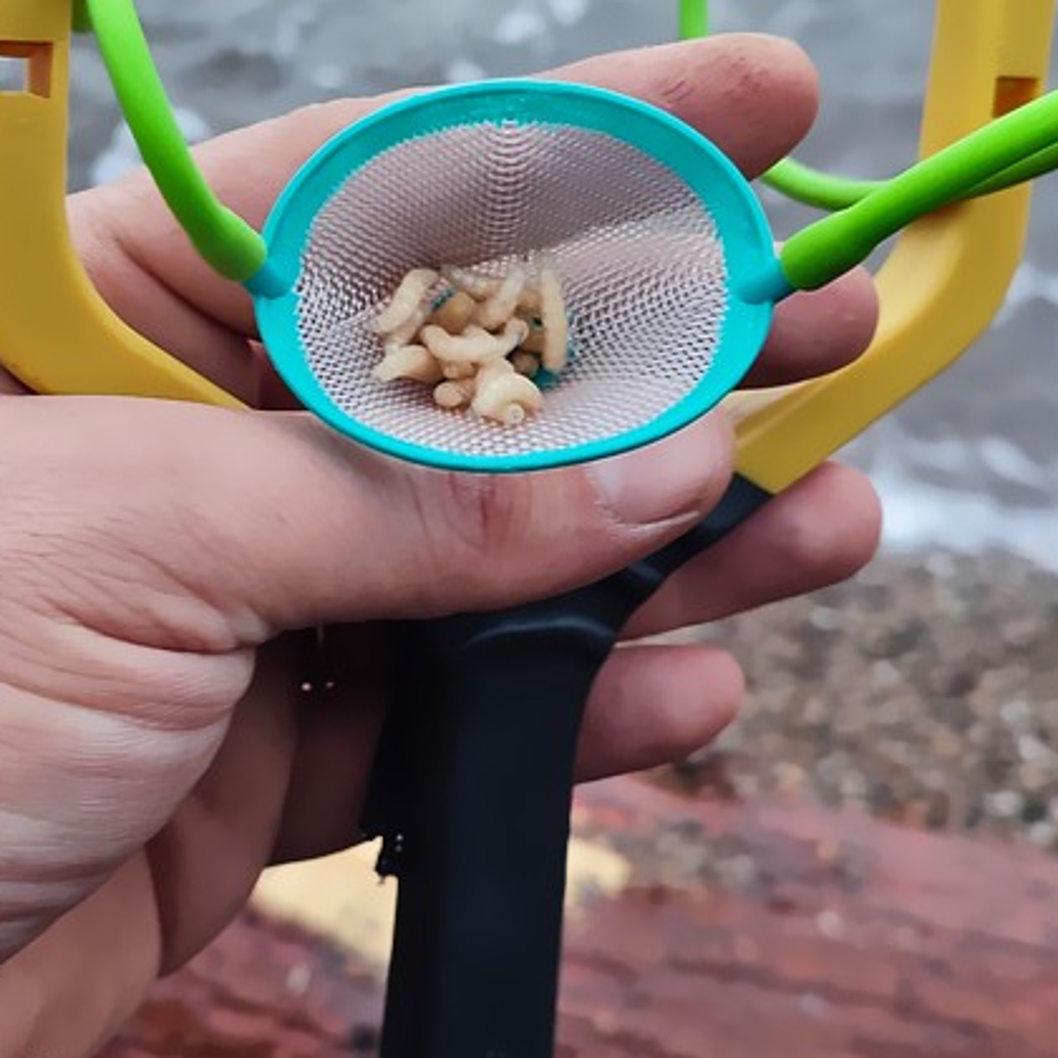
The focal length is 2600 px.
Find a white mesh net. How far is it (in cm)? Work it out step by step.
Location: (497, 225)
Opposite edges: (301, 270), (724, 280)
Apparent size = √((724 − 301)² + (280 − 270)²) = 423 px
Real size ≈ 5.1 cm
Depth = focal length × real size ÷ apparent size = 2600 × 5.1 ÷ 423 = 31.3 cm
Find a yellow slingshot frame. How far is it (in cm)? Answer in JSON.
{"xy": [117, 358], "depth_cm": 31.5}
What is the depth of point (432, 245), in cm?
32.7
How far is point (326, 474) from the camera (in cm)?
30.4
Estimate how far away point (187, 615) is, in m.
0.305
